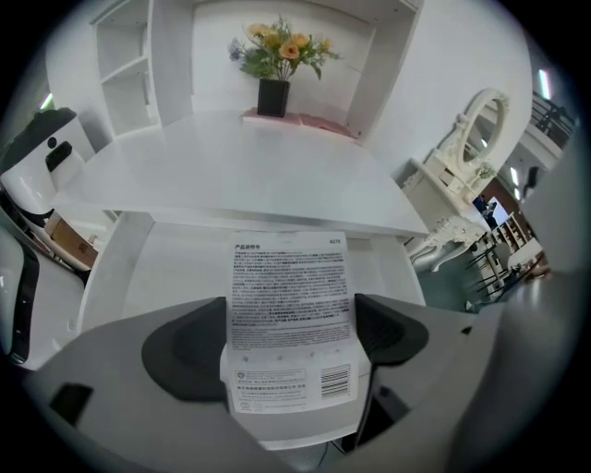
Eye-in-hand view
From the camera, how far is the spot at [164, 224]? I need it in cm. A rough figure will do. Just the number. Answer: 24
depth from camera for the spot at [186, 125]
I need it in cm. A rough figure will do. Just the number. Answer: 31
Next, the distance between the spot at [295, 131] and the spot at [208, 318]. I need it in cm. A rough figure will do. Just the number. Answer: 46
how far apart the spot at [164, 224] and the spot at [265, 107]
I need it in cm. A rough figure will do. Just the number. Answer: 45
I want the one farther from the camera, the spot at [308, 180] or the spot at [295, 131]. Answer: spot at [295, 131]
